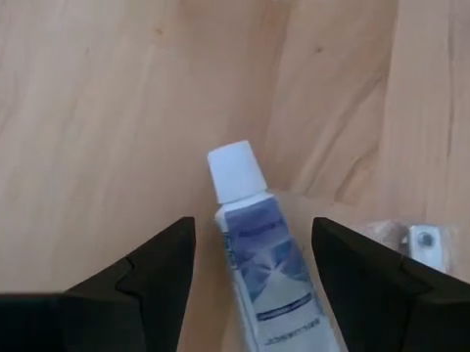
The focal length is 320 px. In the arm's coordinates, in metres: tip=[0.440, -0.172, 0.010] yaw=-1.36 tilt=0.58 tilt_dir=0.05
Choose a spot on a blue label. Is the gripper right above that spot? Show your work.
Blue label: at (252, 256)
Going straight down, the gripper lands at: (256, 234)
Gap right in the picture ≈ -0.003 m
Gap up in the picture ≈ -0.008 m
Picture right, in the arm's axes = (cos(yaw), sin(yaw)) = (cos(-1.36), sin(-1.36)) = (0.209, -0.978)
Picture up, in the arm's axes = (-sin(yaw), cos(yaw)) = (0.978, 0.209)
Move = gap right × picture right + gap up × picture up = -0.003 × (0.209, -0.978) + (-0.008) × (0.978, 0.209) = (-0.008, 0.001) m
Goal = tip + move = (0.440, -0.172) + (-0.008, 0.001) = (0.432, -0.171) m
Length of the move = √((-0.008)² + 0.001²) = 0.008 m
Lined up (within 0.02 m)? 0.008 < 0.02, so yes
